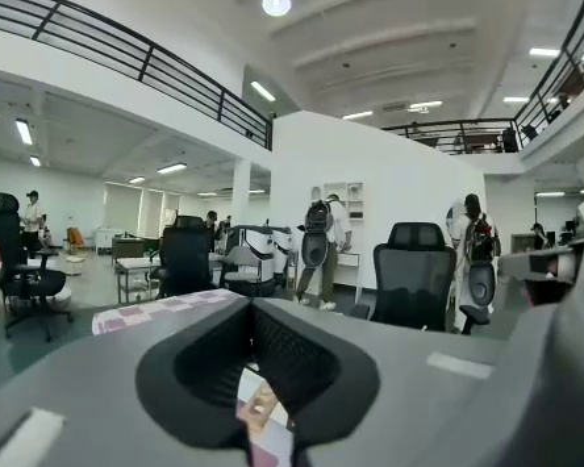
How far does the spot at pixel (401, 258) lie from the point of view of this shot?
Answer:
That's 4.1 feet.
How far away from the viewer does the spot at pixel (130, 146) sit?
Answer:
Maybe 9.6 feet.
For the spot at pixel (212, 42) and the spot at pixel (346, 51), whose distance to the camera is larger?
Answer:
The spot at pixel (346, 51) is further away.
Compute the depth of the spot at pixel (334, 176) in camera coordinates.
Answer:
Close to 11.9 feet.
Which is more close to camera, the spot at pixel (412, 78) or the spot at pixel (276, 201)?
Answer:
The spot at pixel (276, 201), by the look of it.
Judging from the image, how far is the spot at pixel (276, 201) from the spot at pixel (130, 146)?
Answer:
That's roughly 11.0 feet.
